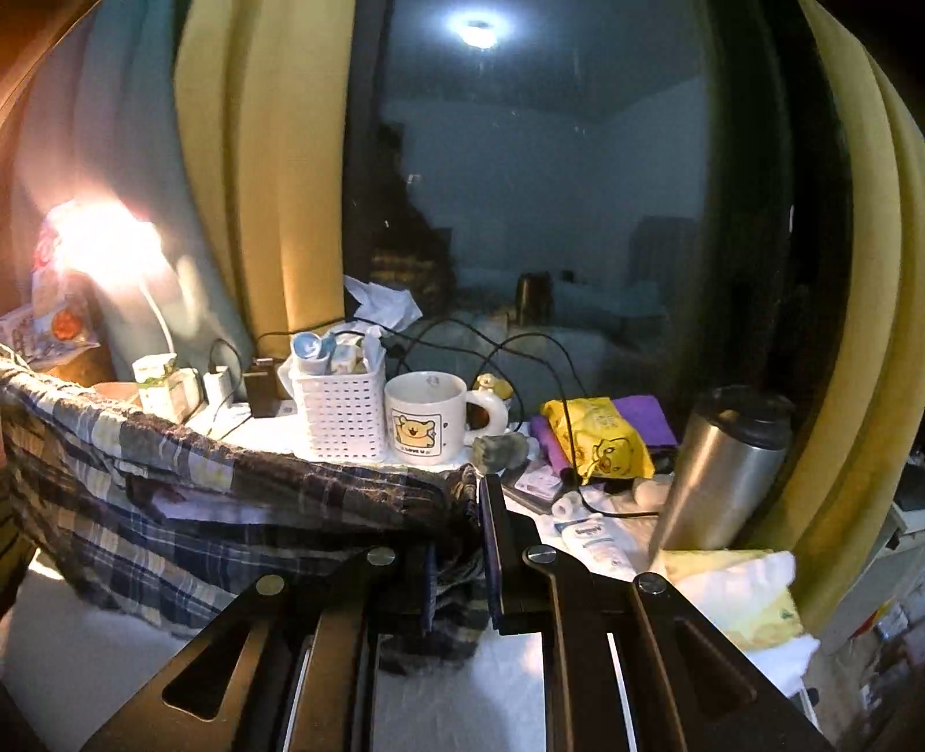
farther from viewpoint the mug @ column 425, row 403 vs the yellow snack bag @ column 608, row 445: The mug
